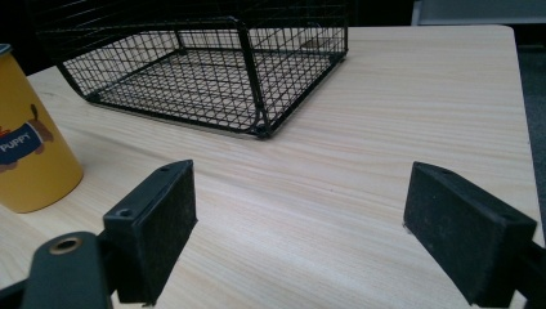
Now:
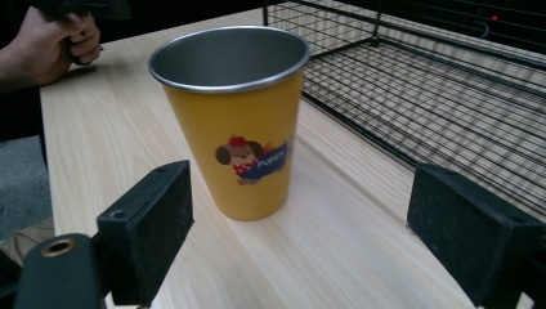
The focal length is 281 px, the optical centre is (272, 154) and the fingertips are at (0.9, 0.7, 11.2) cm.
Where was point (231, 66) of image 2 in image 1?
out of view
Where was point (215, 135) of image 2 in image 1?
out of view
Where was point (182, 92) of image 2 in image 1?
out of view
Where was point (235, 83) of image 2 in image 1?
out of view
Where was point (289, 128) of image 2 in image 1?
[23, 111]
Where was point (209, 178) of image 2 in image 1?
out of view
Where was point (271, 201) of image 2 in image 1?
[58, 184]
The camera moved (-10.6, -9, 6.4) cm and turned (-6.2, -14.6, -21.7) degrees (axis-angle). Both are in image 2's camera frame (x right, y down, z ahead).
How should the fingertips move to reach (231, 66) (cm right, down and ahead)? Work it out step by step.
Match in image 1: out of view, so can't triangulate
Depth ≈ 19.6 cm
Right of the camera = (x - centre x) * depth / focal length = (231 - 272) * 19.6 / 281 = -2.9 cm
Down from the camera = (y - centre y) * depth / focal length = (66 - 154) * 19.6 / 281 = -6.1 cm
Offset = (right, down, depth) - fingertips = (-2.9, -6.1, 19.6) - (0.9, 0.7, 11.2) = (-3.8, -6.8, 8.4) cm
Is that point where the fingertips would close? no
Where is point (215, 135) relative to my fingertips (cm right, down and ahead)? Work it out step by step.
Match in image 1: out of view, so can't triangulate
Depth ≈ 14.3 cm
Right of the camera = (x - centre x) * depth / focal length = (215 - 272) * 14.3 / 281 = -2.9 cm
Down from the camera = (y - centre y) * depth / focal length = (135 - 154) * 14.3 / 281 = -1.0 cm
Offset = (right, down, depth) - fingertips = (-2.9, -1.0, 14.3) - (0.9, 0.7, 11.2) = (-3.8, -1.7, 3.1) cm
Is that point where the fingertips would close? no
